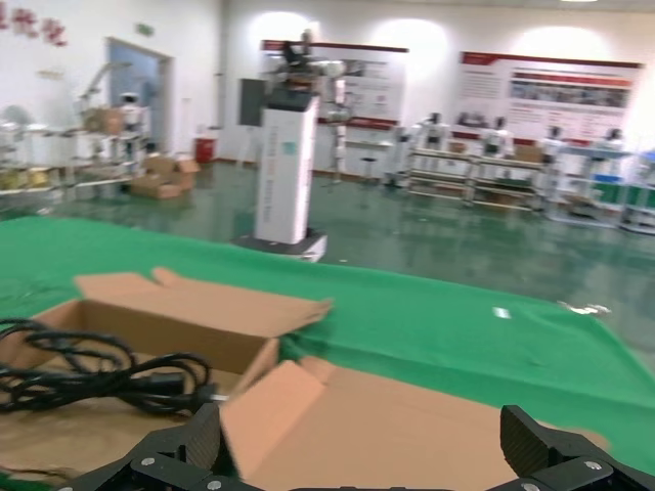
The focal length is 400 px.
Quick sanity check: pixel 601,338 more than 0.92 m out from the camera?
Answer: no
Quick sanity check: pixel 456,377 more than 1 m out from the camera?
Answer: no
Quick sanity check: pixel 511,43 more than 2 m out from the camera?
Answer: yes
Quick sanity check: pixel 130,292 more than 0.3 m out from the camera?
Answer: yes
